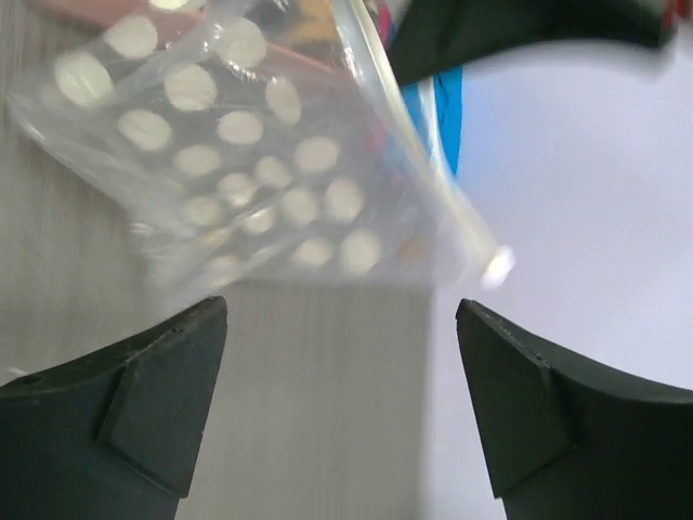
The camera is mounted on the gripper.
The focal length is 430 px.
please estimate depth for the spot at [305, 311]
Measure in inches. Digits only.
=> 19.0
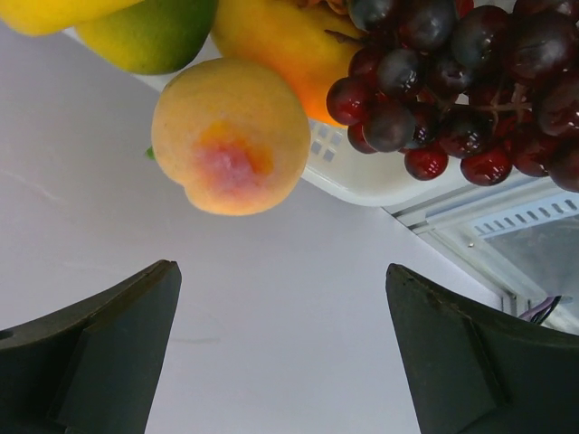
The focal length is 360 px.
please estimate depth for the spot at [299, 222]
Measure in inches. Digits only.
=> 13.2
